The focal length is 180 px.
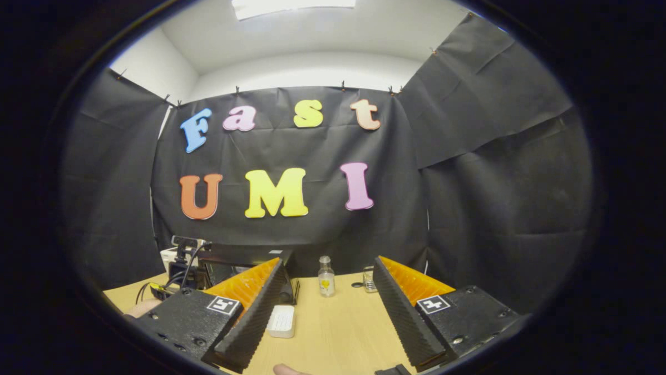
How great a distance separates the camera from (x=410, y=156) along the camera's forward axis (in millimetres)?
1091

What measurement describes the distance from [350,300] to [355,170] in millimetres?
775

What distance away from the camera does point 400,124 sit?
3.731ft

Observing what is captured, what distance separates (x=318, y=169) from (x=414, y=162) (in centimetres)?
62.9

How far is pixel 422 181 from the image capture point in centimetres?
104.1

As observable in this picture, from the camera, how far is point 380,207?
101.7 cm

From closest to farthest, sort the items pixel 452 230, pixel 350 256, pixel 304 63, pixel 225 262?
pixel 225 262 → pixel 452 230 → pixel 350 256 → pixel 304 63

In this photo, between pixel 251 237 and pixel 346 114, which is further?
pixel 346 114

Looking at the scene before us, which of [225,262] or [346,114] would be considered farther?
[346,114]

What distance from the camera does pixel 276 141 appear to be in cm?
101.4

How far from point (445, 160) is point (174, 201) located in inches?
64.89

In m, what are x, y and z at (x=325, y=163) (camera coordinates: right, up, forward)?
(-0.041, 0.156, 1.027)

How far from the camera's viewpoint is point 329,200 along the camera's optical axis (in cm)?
99.3

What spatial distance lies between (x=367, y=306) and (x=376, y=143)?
1.00m

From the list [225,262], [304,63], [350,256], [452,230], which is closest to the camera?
[225,262]

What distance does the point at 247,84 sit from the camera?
1.12m

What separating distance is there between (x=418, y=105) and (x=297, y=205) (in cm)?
107.5

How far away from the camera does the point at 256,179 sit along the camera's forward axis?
0.95 metres

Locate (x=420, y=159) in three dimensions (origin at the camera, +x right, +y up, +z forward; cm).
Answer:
(56.9, 20.4, 105.2)

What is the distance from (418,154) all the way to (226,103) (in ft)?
4.55

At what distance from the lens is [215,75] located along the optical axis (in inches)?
45.02

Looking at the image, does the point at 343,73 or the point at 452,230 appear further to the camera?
the point at 343,73

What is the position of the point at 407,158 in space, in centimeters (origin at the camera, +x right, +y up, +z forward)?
(48.5, 21.3, 108.5)
